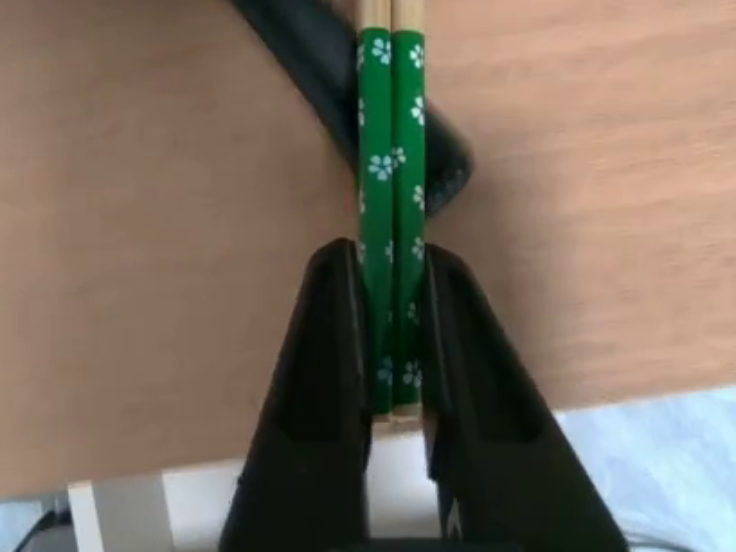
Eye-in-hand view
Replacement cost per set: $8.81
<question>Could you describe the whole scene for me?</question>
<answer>Two dark gripper fingers reach in from the bottom and hold a pair of sticks with green, white-flowered ends and bare wood further up. Behind them, a blurry black handle-like object lies diagonally on a light brown wood-grain surface. Past the surface's lower edge there are white panels and a pale bluish area.</answer>
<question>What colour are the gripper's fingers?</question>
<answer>Black</answer>
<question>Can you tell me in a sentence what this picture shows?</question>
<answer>A black two-fingered gripper holds a pair of patterned chopsticks above a wooden surface, with a black handle-like object lying behind them.</answer>
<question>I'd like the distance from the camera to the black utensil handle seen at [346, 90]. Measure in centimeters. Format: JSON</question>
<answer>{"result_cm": 15}</answer>
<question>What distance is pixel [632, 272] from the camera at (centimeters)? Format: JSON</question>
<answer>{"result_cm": 17}</answer>
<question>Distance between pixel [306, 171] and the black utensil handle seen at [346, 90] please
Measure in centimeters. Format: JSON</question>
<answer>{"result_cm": 3}</answer>
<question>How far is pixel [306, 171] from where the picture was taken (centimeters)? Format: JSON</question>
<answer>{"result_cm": 16}</answer>
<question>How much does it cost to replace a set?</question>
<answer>$8.81</answer>
